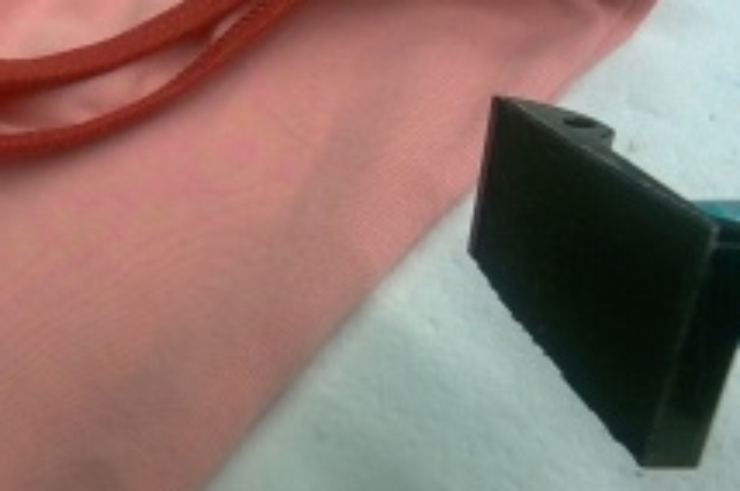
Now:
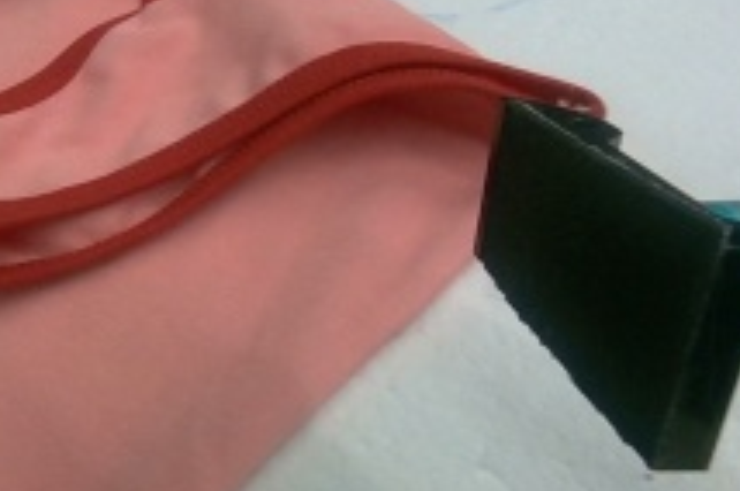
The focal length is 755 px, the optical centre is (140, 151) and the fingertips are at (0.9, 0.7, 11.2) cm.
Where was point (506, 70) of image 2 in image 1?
out of view
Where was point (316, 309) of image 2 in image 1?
[364, 175]
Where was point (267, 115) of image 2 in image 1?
out of view
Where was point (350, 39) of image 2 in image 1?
out of view
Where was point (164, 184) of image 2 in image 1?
[179, 45]
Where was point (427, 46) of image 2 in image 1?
out of view
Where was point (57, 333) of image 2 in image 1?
[68, 210]
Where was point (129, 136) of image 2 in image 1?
out of view
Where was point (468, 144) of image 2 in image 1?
out of view
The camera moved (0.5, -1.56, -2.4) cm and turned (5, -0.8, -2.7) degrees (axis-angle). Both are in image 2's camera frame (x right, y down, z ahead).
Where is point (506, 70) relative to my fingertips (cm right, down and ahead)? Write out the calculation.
In image 1: out of view, so can't triangulate
Depth by eye ≈ 17.7 cm
Right of the camera = (x − centre x) × depth / focal length = (506 − 140) × 17.7 / 755 = 8.6 cm
Down from the camera = (y − centre y) × depth / focal length = (70 − 151) × 17.7 / 755 = -1.9 cm
From the fingertips = (right, down, depth) − fingertips = (8.6, -1.9, 17.7) − (0.9, 0.7, 11.2) = (7.7, -2.6, 6.5) cm
Between the fingers? no
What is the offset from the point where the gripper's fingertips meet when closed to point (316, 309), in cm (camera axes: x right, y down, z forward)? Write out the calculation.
In image 1: (364, 175)
Lens distortion: small
Without the rotation = (364, 175) rotated by (-5, 0.8, 2.7) degrees = (374, 252)
Parallax in x = 374 − 316 = 58 px
Pixels from centre = 374 − 140 = 234 px
Depth = (focal length × move right − pixels from centre × move ahead) / parallax = (755 × 0.5 − 234 × (-2.4)) / 58 = (377.5 − (-561.6)) / 58 = 939.1 / 58 = 16.2 cm
Right of the camera = (x − centre x) × depth / focal length = (316 − 140) × 16.2 / 755 = 3.8 cm
Down from the camera = (y − centre y) × depth / focal length = (309 − 151) × 16.2 / 755 = 3.4 cm
From the fingertips = (right, down, depth) − fingertips = (3.8, 3.4, 16.2) − (0.9, 0.7, 11.2) = (2.9, 2.7, 5.0) cm
Between the fingers? no
